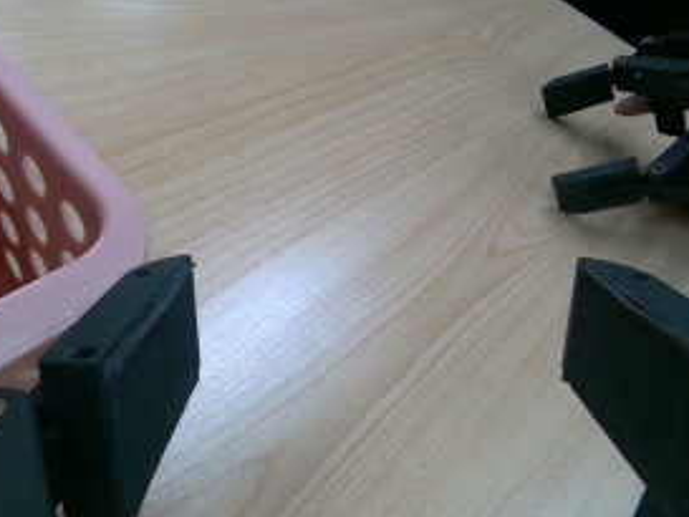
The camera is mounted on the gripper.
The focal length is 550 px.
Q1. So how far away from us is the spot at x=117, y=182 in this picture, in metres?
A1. 0.100 metres

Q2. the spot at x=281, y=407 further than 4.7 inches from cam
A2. Yes

